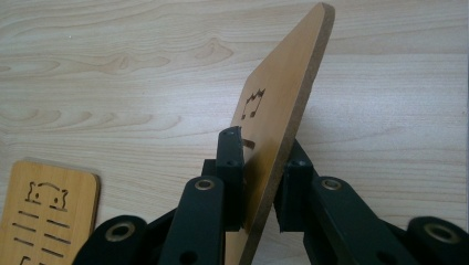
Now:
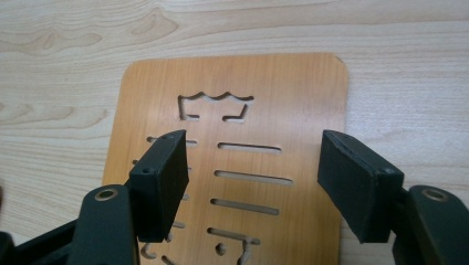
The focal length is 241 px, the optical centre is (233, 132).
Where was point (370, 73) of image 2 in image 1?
[376, 89]
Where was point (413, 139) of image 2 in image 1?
[404, 132]
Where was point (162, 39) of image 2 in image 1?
[220, 62]
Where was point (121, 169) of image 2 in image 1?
[197, 159]
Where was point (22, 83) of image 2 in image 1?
[105, 96]
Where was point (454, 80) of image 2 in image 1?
[430, 93]
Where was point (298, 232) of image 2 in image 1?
hidden
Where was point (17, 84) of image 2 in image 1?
[100, 97]
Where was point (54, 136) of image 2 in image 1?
[138, 136]
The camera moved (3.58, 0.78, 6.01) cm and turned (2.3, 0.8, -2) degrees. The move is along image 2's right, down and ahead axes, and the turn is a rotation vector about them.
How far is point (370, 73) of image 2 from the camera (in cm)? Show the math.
Match in image 1: (376, 89)
Lens distortion: small
Corrected for the turn = (376, 89) rotated by (-2.3, -0.8, 2) degrees = (372, 104)
Shift in y = 104 − 73 = 31 px
Pixels from centre = 104 − 132 = -28 px
Depth = (focal length × move down − pixels from centre × move ahead) / shift = (241 × 0.78 − (-28) × 6.01) / 31 = (187.98 − (-168.28)) / 31 = 356.26 / 31 = 11.5 cm
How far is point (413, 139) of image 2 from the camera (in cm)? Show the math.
Match in image 1: (404, 132)
Lens distortion: small
Corrected for the turn = (404, 132) rotated by (-2.3, -0.8, 2) degrees = (399, 147)
Shift in x = 399 − 413 = -14 px
Pixels from centre = 399 − 233 = 166 px
Depth = (focal length × move right − pixels from centre × move ahead) / shift = (241 × 3.58 − 166 × 6.01) / (-14) = (862.78 − 997.66) / (-14) = -134.88 / (-14) = 9.6 cm
